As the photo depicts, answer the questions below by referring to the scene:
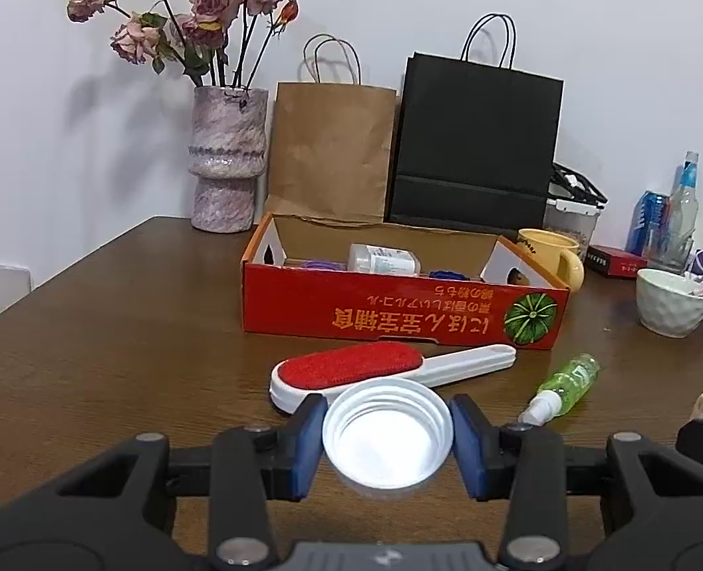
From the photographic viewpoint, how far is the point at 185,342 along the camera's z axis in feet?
1.450

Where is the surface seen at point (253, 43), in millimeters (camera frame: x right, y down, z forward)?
(-182, -431, 803)

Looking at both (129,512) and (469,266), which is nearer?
(129,512)

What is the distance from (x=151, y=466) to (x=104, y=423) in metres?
0.276

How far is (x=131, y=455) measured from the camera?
8.9cm

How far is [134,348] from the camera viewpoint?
0.416 m

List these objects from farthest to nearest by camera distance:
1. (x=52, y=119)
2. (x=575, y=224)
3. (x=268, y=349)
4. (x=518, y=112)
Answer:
(x=52, y=119) → (x=575, y=224) → (x=518, y=112) → (x=268, y=349)

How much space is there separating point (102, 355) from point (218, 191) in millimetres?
445

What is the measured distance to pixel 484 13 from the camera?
2.532ft

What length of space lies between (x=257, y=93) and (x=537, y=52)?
50.4cm

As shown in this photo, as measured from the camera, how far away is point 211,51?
2.257 ft

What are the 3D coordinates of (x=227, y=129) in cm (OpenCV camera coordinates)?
(-19.8, -24.4, 73.9)

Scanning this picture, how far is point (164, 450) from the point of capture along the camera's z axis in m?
0.093

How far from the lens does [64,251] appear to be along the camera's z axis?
3.107 feet

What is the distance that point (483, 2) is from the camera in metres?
0.765

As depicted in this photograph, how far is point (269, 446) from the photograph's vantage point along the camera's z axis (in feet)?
0.340

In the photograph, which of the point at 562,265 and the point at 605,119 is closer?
the point at 562,265

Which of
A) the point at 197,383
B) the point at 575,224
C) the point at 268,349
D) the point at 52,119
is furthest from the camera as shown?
the point at 52,119

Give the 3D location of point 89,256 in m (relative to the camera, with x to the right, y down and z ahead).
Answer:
(-0.369, -0.039, 0.629)

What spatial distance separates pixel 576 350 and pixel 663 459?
47.0 centimetres

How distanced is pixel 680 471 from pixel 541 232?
70.9 cm

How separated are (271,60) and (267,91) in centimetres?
9.3

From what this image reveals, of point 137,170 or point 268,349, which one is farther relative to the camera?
point 137,170
